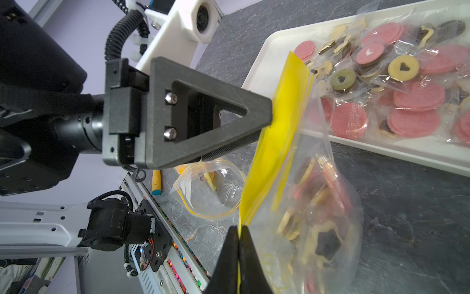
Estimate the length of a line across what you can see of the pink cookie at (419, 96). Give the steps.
Physical size ≈ 3.7 cm
Edges: (419, 81), (419, 111)
Apparent size = 111 - 81 = 30 px
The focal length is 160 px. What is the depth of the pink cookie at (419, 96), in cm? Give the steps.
Depth = focal length · physical size / apparent size = 160 · 3.7 / 30 = 19.7 cm
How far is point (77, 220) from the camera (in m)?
0.309
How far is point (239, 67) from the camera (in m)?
0.490
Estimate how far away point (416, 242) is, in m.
0.174
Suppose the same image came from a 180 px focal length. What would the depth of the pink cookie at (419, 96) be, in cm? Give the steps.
Depth = focal length · physical size / apparent size = 180 · 3.7 / 30 = 22.2 cm
